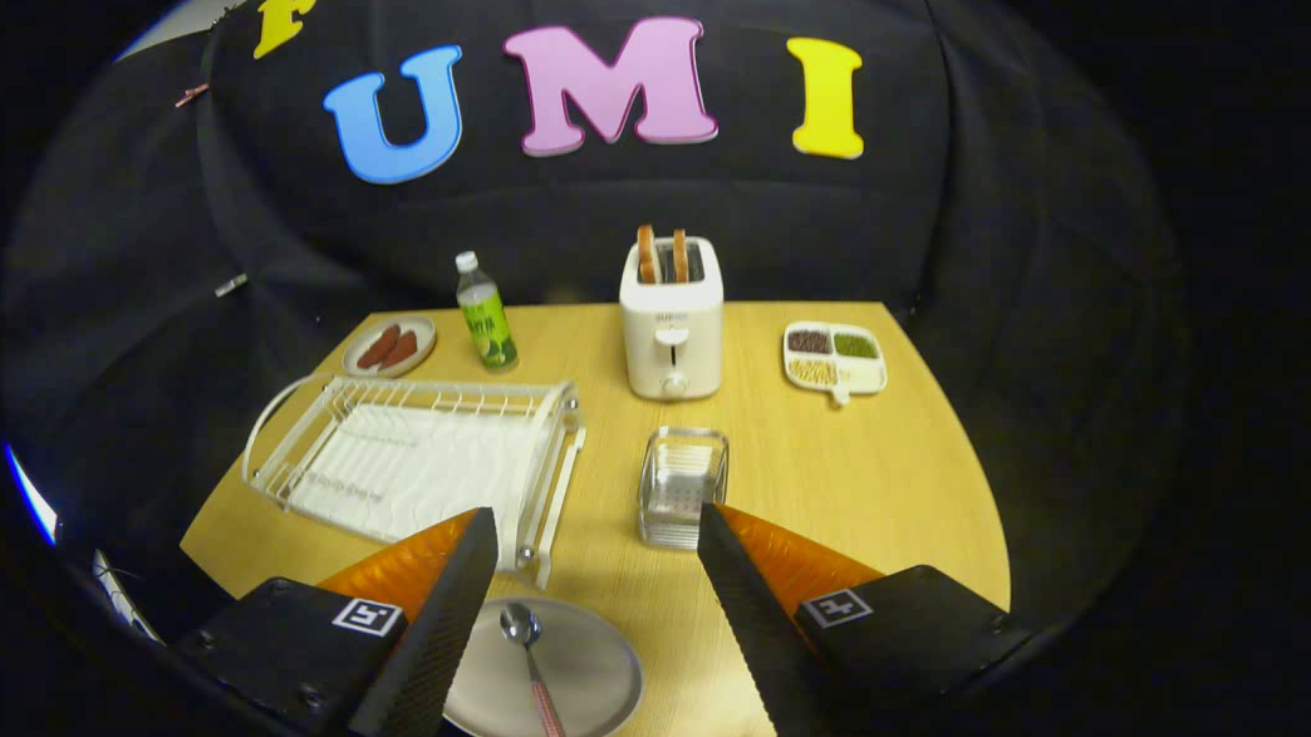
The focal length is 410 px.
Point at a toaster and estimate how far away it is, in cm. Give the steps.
Location: (669, 310)
Edge pixels: (623, 325), (722, 314)
Span in the image = sqrt((722 - 623)^2 + (325 - 314)^2) = 100 px
Real span ≈ 11.0 cm
Distance from the camera = focal length * real span / span in the image = 410 * 11.0 / 100 = 45.1 cm
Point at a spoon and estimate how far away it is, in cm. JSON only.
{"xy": [519, 622], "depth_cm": 27.7}
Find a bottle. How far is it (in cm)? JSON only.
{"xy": [474, 291], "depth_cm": 53.2}
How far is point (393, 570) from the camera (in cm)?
9.0
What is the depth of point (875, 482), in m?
0.349
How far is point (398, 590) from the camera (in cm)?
8.1
